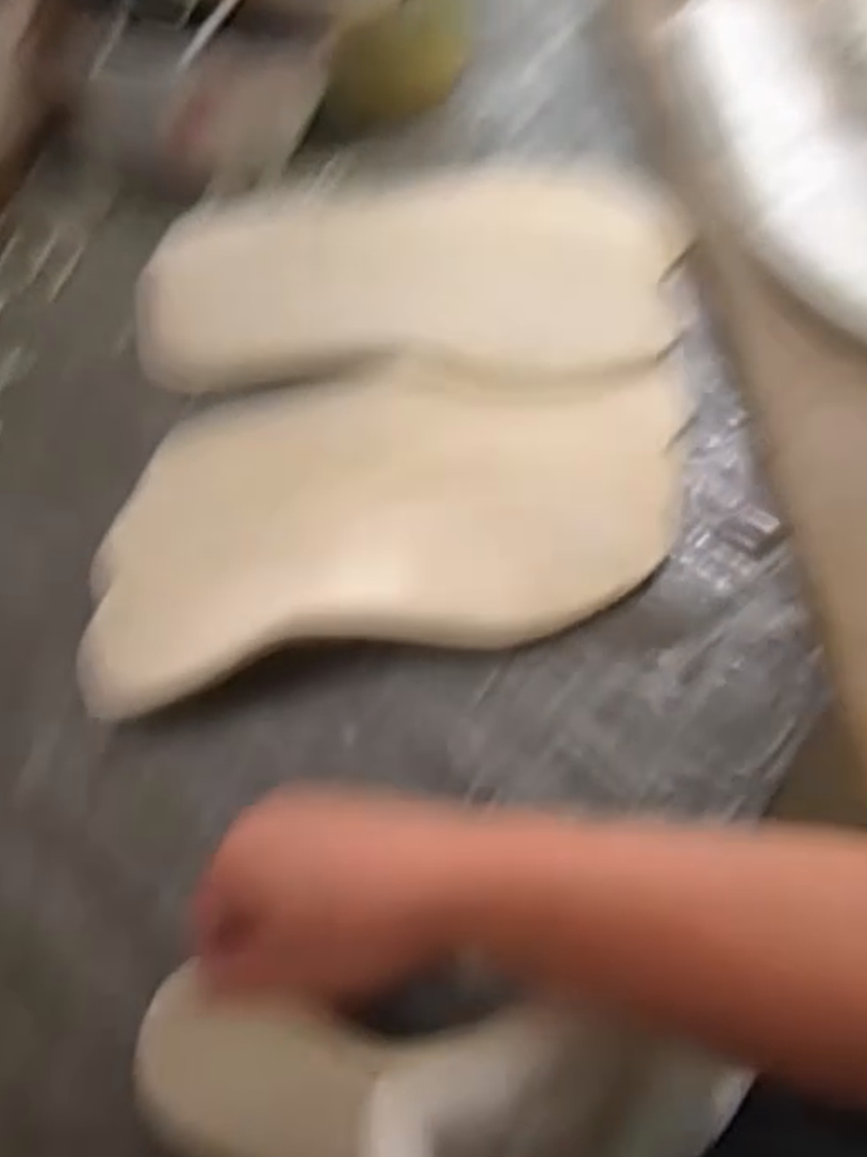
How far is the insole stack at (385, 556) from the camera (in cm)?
50.0
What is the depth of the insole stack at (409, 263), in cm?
56.8
